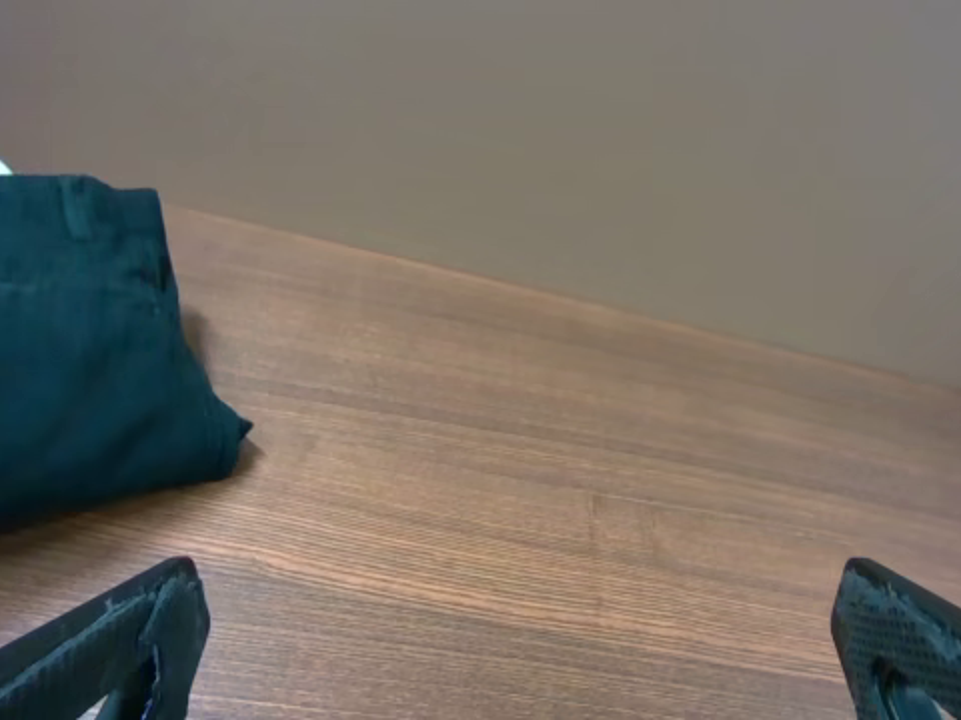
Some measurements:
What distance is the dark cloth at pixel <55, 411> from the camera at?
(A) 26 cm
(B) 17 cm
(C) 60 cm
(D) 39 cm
A
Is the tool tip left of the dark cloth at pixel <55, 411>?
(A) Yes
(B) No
B
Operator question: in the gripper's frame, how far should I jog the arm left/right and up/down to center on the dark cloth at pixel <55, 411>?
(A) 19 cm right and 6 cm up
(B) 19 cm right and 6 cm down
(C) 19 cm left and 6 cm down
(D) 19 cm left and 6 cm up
C
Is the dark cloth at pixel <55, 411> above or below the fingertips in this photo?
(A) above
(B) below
A
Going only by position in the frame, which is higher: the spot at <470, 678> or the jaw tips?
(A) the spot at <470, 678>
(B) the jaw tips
B
